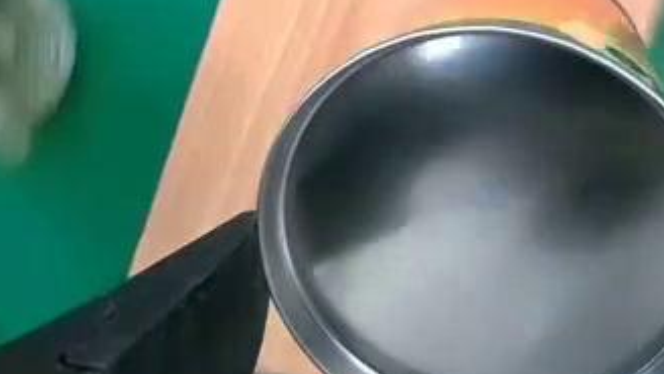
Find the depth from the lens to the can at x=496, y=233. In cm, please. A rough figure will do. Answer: 9 centimetres or so.
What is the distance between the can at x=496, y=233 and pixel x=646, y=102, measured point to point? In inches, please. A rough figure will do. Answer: Just about 1 inch.
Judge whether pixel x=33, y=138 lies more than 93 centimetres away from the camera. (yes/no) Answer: No.
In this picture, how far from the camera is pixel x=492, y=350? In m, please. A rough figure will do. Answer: 0.10 metres.
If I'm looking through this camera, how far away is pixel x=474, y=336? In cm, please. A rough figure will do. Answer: Its depth is about 10 centimetres.
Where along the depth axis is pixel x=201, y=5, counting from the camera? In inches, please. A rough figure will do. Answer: Looks like 14 inches.
